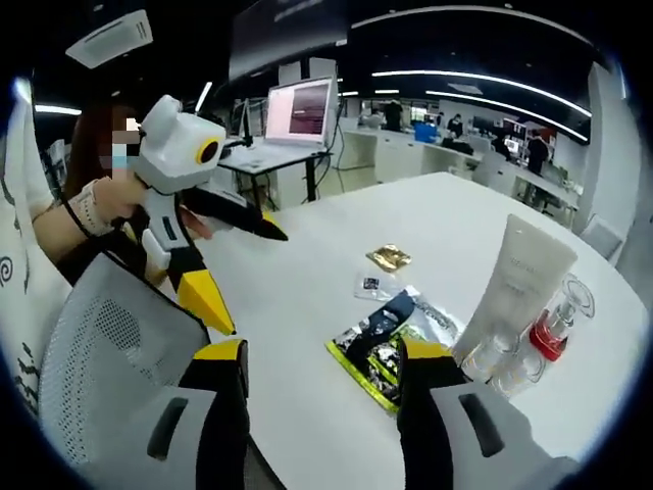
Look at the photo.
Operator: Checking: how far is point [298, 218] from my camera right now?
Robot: 51.7 centimeters.
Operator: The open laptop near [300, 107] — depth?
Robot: 61.1 centimeters.
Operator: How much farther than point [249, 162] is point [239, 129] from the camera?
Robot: 54.6 centimeters.
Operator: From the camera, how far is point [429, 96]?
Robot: 395.2 centimeters.
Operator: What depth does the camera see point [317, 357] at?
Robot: 22.3 centimeters.
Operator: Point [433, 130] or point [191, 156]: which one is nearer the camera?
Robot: Point [191, 156].
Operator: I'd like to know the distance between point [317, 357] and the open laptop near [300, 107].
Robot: 70.8 centimeters.
